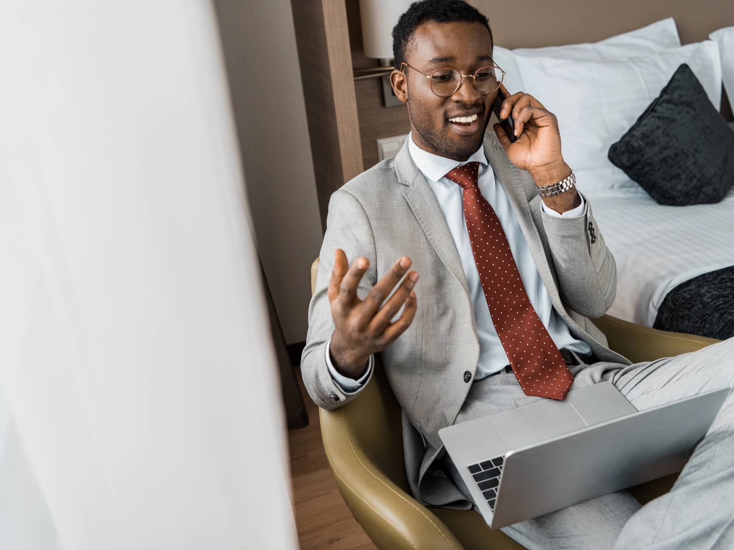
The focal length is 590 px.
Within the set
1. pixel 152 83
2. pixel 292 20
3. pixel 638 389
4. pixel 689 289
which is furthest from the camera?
pixel 292 20

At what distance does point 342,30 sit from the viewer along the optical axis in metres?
1.69

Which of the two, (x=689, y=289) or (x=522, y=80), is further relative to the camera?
(x=522, y=80)

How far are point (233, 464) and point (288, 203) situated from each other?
1227mm

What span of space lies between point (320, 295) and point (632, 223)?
3.95ft

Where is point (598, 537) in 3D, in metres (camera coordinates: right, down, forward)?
(0.37, 0.42, 0.93)

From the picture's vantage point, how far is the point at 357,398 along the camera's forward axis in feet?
3.83

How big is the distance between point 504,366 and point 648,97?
4.47 ft

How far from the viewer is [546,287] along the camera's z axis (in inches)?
48.7

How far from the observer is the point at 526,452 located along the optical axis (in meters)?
0.77

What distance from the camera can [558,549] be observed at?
973mm

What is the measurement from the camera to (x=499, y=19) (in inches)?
86.7

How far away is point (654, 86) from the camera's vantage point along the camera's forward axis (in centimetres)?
207

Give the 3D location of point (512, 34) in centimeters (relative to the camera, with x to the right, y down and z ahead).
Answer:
(55, -92, 223)

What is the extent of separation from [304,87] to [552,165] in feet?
3.69

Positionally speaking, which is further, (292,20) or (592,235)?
(292,20)

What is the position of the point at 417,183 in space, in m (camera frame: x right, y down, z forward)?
(0.11, -0.19, 1.25)

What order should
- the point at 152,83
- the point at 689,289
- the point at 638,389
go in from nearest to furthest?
the point at 152,83 → the point at 638,389 → the point at 689,289

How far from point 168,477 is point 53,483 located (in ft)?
0.75

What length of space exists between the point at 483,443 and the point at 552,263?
1.49 feet

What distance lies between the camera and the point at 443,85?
1.21 m

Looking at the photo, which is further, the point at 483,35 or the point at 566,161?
the point at 566,161

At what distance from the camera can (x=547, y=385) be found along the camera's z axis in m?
1.16
